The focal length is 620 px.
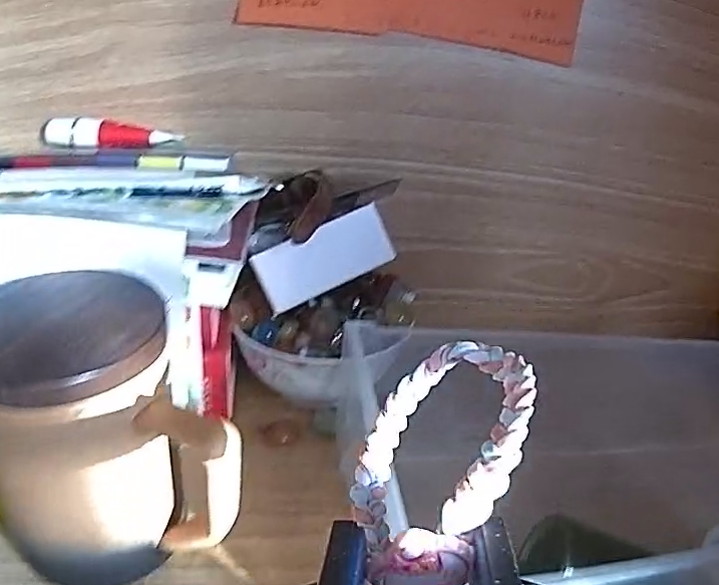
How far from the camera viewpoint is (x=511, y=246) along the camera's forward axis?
42.2cm

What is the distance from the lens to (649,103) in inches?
15.14

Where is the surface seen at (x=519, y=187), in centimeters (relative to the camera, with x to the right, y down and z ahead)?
(10.7, -7.3, 40.5)

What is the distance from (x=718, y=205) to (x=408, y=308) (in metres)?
0.27

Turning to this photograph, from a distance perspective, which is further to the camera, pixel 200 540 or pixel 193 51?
pixel 193 51

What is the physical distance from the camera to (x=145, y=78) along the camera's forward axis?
346mm

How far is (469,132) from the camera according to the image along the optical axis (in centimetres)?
38.6

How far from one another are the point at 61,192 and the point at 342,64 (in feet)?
0.59

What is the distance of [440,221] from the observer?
409 mm

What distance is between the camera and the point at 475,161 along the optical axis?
39.4 centimetres

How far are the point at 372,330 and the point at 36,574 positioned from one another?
7.93 inches

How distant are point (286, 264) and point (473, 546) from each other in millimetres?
236

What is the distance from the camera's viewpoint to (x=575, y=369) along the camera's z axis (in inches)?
12.91

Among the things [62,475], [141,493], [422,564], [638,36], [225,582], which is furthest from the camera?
[638,36]

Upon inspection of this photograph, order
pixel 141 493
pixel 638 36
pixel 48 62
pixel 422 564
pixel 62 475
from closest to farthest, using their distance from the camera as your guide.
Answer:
1. pixel 422 564
2. pixel 62 475
3. pixel 141 493
4. pixel 48 62
5. pixel 638 36

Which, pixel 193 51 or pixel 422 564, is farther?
pixel 193 51

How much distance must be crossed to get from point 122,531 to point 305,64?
27.4 centimetres

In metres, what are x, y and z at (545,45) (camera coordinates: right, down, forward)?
(0.114, -0.162, 0.363)

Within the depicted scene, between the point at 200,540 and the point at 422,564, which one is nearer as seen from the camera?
the point at 422,564

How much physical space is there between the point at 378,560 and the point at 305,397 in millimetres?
235

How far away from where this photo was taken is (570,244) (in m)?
0.43

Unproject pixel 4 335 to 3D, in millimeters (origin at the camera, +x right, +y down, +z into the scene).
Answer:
(-132, 11, 201)

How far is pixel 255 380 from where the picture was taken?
14.94 inches
